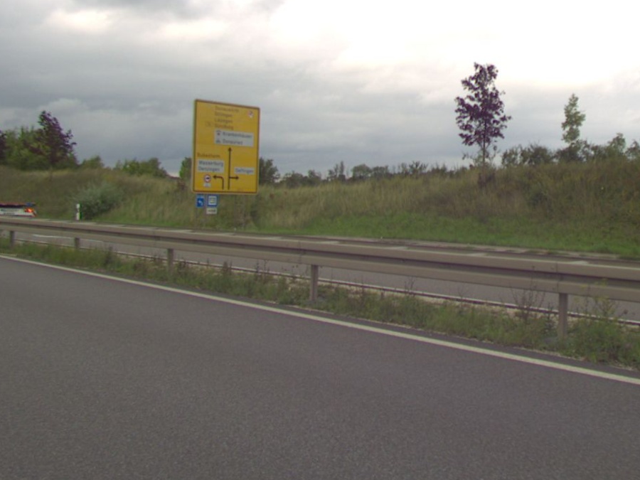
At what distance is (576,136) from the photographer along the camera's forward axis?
3324cm

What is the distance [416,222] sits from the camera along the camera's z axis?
31.3m

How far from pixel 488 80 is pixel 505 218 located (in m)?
6.38

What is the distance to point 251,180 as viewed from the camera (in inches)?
1433

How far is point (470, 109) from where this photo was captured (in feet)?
101

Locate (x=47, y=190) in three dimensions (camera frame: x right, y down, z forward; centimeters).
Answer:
(-2070, -390, 5862)

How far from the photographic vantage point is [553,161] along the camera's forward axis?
3380 centimetres

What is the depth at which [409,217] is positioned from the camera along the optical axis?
3204cm

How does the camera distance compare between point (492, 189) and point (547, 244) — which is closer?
point (547, 244)

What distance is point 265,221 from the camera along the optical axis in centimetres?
3765

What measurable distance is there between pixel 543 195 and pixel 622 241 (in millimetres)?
4639

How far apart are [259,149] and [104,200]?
556 inches

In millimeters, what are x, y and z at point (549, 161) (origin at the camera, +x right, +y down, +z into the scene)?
(11387, -3726, 33863)

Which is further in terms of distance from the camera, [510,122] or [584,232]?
[510,122]

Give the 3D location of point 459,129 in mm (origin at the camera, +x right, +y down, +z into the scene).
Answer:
(6297, -4834, 31370)

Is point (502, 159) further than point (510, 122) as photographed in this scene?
Yes

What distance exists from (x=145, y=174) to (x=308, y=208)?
28155 millimetres

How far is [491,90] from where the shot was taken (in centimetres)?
3069

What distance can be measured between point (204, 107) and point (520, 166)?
625 inches

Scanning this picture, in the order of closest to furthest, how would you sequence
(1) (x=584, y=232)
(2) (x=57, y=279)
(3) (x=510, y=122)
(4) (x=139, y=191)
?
(2) (x=57, y=279), (1) (x=584, y=232), (3) (x=510, y=122), (4) (x=139, y=191)

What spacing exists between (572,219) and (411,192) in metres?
9.52

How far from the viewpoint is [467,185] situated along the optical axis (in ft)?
105

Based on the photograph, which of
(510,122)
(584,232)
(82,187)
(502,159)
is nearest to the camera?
(584,232)
